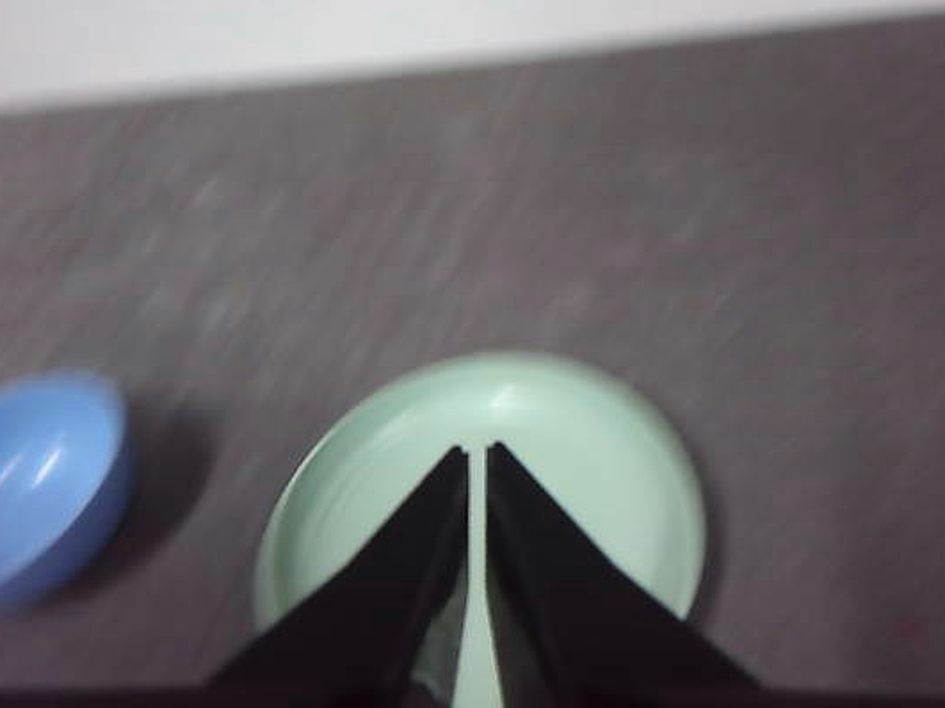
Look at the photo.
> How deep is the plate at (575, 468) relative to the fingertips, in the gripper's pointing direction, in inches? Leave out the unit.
9.3
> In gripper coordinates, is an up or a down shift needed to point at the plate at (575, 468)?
down
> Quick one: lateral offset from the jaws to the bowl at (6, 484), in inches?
left 10.7
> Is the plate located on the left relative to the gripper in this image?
No
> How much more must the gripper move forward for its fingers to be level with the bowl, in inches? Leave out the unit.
11.4
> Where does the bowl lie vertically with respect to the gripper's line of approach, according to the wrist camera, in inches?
down 8.2
